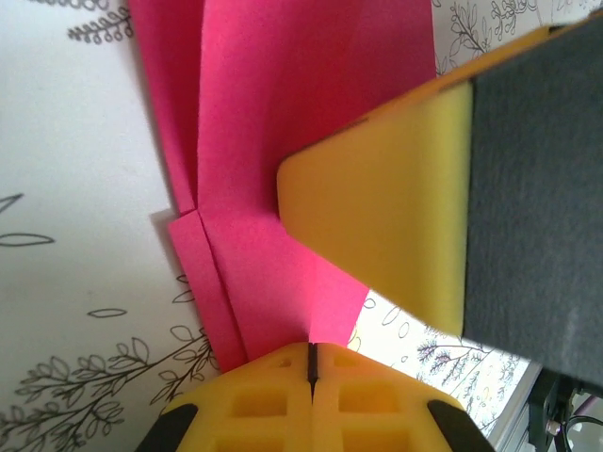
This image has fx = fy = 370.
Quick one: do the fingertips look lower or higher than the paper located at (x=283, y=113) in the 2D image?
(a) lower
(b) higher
a
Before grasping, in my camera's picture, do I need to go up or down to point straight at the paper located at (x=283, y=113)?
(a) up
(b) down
a
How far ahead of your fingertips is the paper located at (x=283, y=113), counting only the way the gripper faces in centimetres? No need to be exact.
1 centimeter
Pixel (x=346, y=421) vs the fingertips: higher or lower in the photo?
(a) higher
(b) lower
b
